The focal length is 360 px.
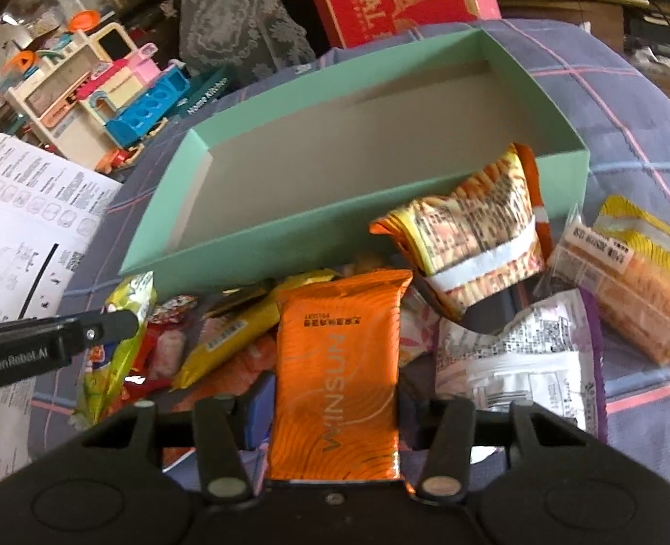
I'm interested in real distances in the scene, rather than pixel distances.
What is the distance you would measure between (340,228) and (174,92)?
0.983 m

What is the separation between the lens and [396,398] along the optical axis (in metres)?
0.118

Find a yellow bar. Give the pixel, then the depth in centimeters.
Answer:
(231, 336), 21.8 centimeters

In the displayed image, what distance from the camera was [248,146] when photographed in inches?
17.03

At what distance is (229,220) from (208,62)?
1.007 metres

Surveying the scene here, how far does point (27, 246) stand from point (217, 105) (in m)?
0.445

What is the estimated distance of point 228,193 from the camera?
0.389 metres

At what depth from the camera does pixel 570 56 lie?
32.6 centimetres

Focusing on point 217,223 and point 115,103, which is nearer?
point 217,223

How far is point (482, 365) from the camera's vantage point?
155 millimetres

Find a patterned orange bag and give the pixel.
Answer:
(472,233)

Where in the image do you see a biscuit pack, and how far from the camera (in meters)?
[639,282], 0.139 meters

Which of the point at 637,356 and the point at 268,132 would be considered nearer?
the point at 637,356

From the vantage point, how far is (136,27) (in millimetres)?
1040

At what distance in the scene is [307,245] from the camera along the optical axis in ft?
0.839

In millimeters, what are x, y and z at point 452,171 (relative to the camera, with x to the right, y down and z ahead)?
(94, -82, 275)

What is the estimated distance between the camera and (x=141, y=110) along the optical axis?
83.8cm

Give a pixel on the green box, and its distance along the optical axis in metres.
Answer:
(369,203), 0.219 metres

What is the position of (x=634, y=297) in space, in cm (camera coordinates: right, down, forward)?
(15.3, 1.0, 14.0)

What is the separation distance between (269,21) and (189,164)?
728mm

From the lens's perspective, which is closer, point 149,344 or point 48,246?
point 149,344

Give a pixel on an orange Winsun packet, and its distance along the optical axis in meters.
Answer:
(337,360), 0.127 meters
